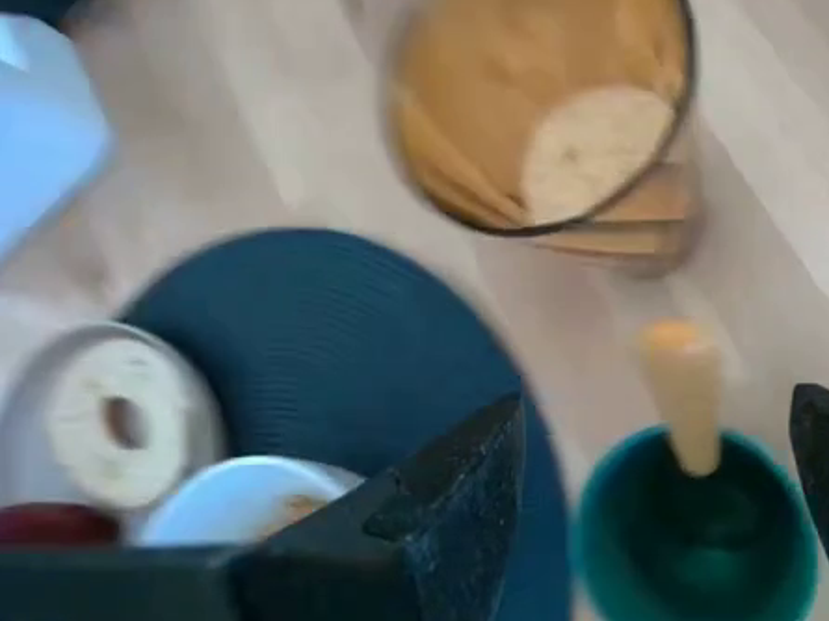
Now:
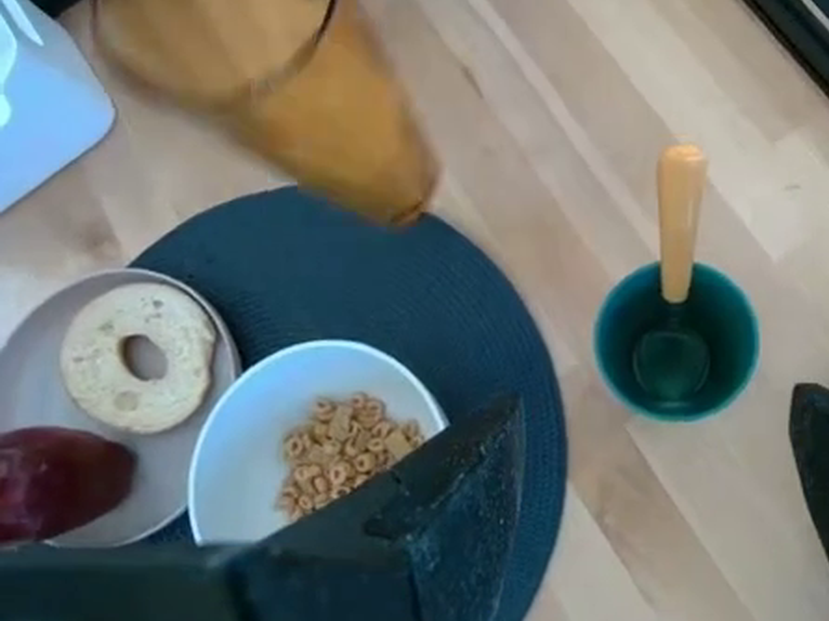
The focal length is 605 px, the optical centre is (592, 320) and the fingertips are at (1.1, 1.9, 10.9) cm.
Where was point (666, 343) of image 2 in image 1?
[695, 492]
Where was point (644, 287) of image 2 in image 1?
[651, 456]
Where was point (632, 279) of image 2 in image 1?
[635, 446]
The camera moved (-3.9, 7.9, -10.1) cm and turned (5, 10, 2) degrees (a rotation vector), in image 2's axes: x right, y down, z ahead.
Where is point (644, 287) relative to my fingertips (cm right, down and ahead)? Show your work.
Match in image 1: (651, 456)
Lens distortion: small
Without the rotation = (651, 456) rotated by (-5, -10, -2) degrees = (551, 512)
Shift in y = 512 − 287 = 225 px
Pixels from centre = 512 − 320 = 192 px
Depth = (focal length × move down − pixels from centre × move ahead) / shift = (605 × 7.9 − 192 × (-10.1)) / 225 = (4779.5 − (-1939.2)) / 225 = 6718.7 / 225 = 29.9 cm
Right of the camera = (x − centre x) × depth / focal length = (644 − 592) × 29.9 / 605 = 2.6 cm
Down from the camera = (y − centre y) × depth / focal length = (287 − 320) × 29.9 / 605 = -1.6 cm
From the fingertips = (right, down, depth) − fingertips = (2.6, -1.6, 29.9) − (1.1, 1.9, 10.9) = (1.5, -3.5, 19.0) cm
Would closing now pinch that exact spot? no
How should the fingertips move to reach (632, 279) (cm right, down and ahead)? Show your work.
Match in image 1: (635, 446)
Lens distortion: small
Without the rotation = (635, 446) rotated by (-5, -10, -2) degrees = (534, 503)
Shift in y = 503 − 279 = 224 px
Pixels from centre = 503 − 320 = 183 px
Depth = (focal length × move down − pixels from centre × move ahead) / shift = (605 × 7.9 − 183 × (-10.1)) / 224 = (4779.5 − (-1848.3)) / 224 = 6627.8 / 224 = 29.6 cm
Right of the camera = (x − centre x) × depth / focal length = (632 − 592) × 29.6 / 605 = 2.0 cm
Down from the camera = (y − centre y) × depth / focal length = (279 − 320) × 29.6 / 605 = -2.0 cm
From the fingertips = (right, down, depth) − fingertips = (2.0, -2.0, 29.6) − (1.1, 1.9, 10.9) = (0.9, -3.9, 18.7) cm
Would closing now pinch that exact spot? no
